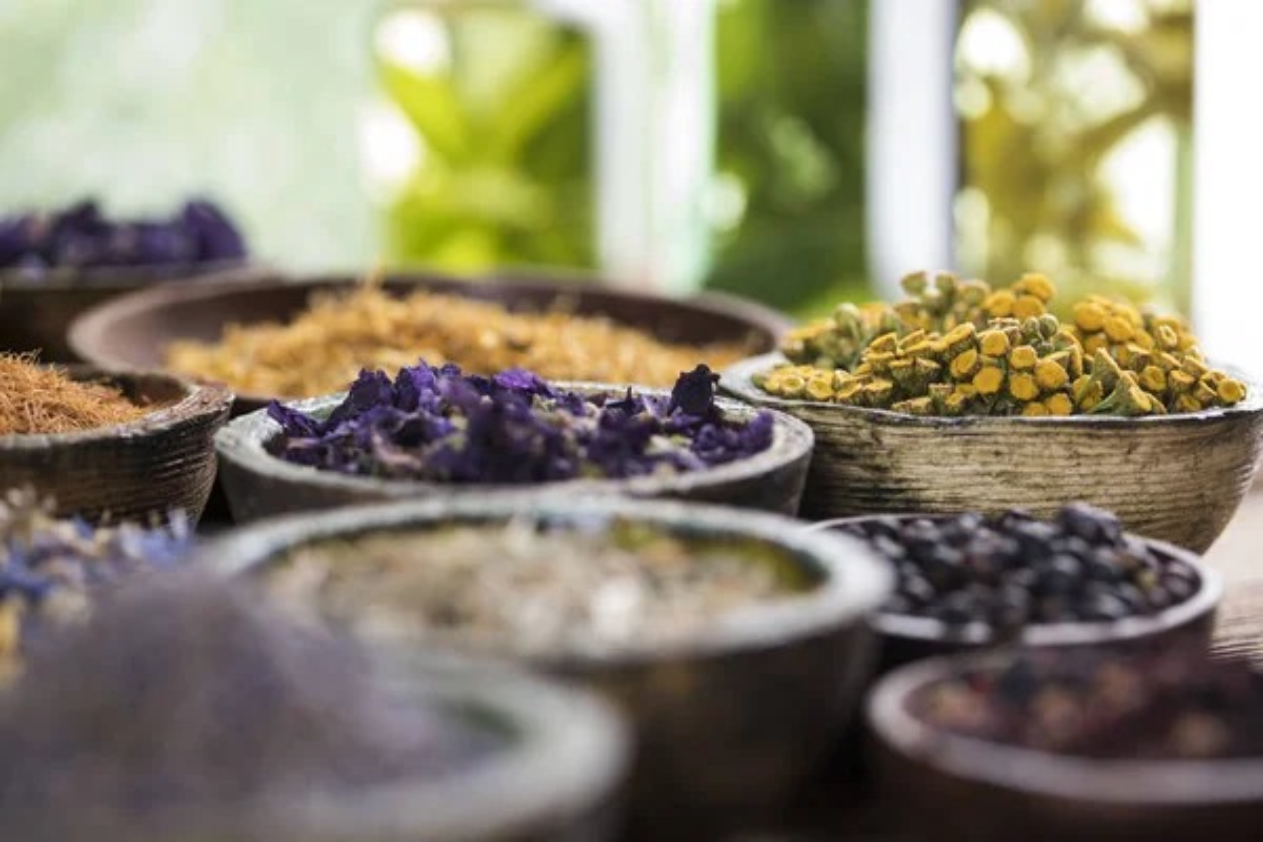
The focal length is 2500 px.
Q1. Next: the dark wooden bowl seen at (285,299) or the spot at pixel (186,607), which is closer to the camera?
A1. The spot at pixel (186,607).

Q2. Is the separation between the spot at pixel (1154,335) and the camera under 27 inches? Return a boolean.
A2. True

Q3. camera to the spot at pixel (123,506) distance pls
A3. 18.1 inches.

Q4. Let me know the depth of the spot at pixel (1026,617).
A4. 16.1 inches.

Q5. I'd like to know the distance between the spot at pixel (186,607) and the dark wooden bowl seen at (285,299).
A5. 11.9 inches.

